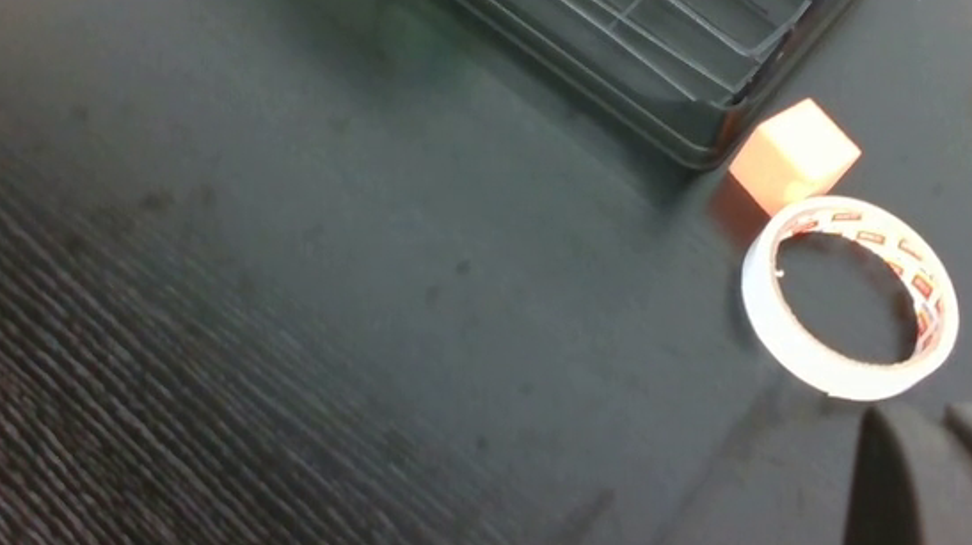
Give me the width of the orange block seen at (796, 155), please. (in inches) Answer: 2.0 inches.
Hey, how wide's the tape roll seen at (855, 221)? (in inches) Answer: 3.7 inches.
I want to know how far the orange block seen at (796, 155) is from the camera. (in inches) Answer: 19.6 inches.
